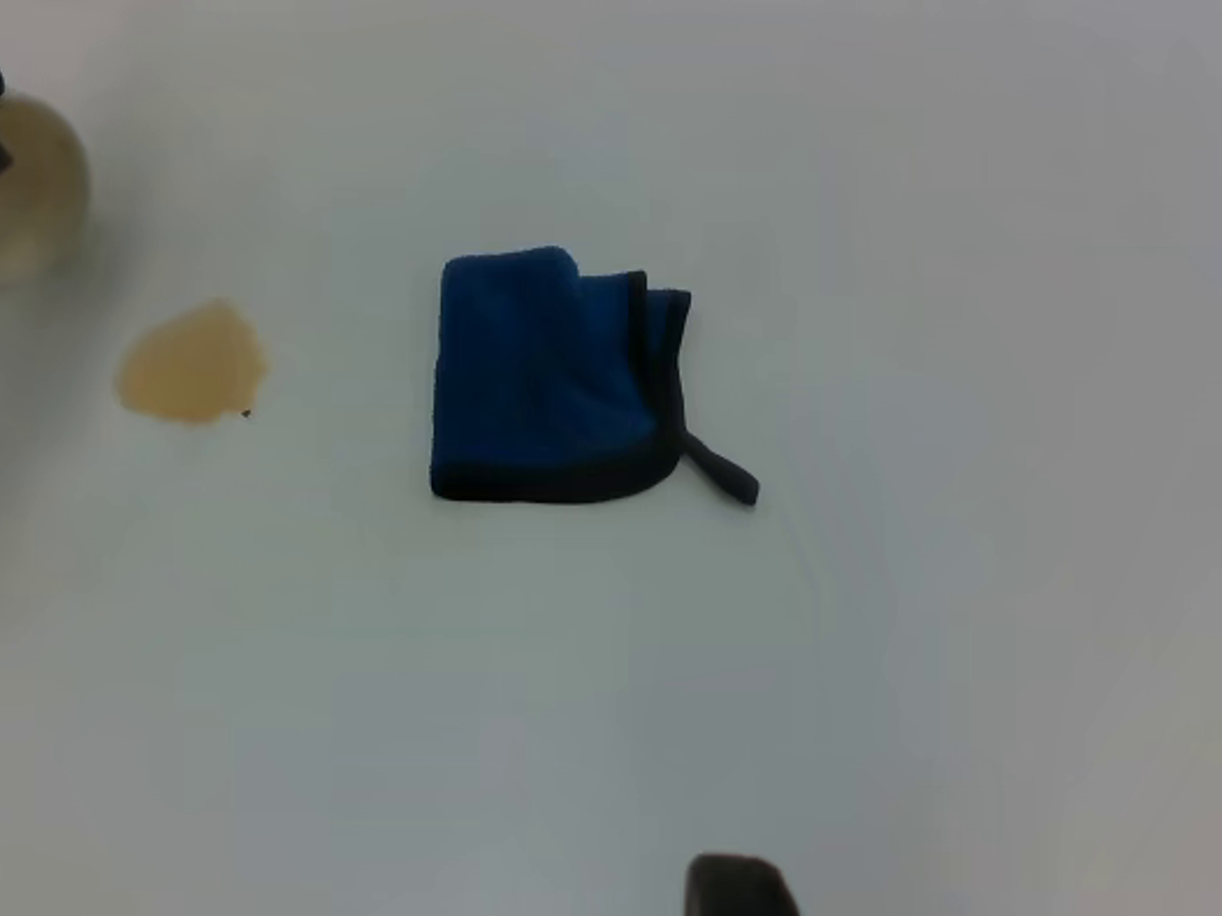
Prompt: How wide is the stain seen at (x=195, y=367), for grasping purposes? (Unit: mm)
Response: It measures about 65 mm.

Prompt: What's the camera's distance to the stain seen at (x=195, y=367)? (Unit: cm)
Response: Its depth is about 61.4 cm.

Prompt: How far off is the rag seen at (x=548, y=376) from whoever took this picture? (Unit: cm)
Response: About 59.1 cm from the camera.

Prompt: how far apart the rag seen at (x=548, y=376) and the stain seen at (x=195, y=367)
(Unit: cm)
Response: My estimate is 15.4 cm.

